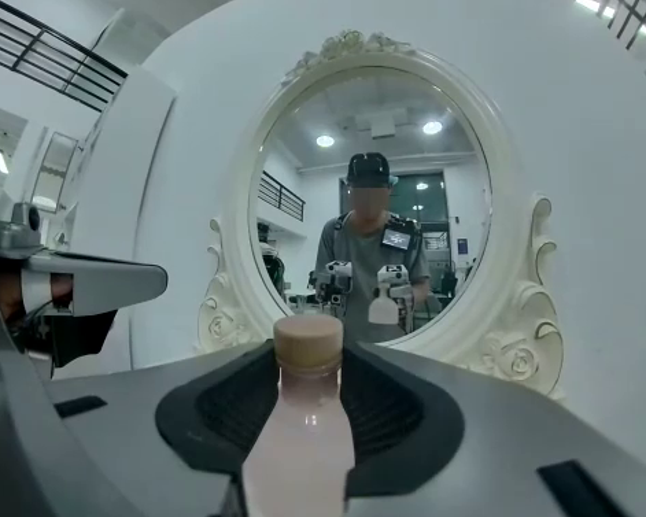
- Quick one: the surface at (140, 328) nearer the lens than the surface at (296, 128)? Format: JSON
- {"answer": false}
- Is the surface at (254, 328) nearer the camera than the surface at (261, 102) is? Format: JSON
- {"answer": true}
- The surface at (295, 276) — depth (centimetres)? Format: JSON
- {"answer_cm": 38.9}
- how much farther is the surface at (177, 290) compared to the surface at (324, 361)
Give it in centimetres. Format: JSON
- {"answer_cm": 40.3}
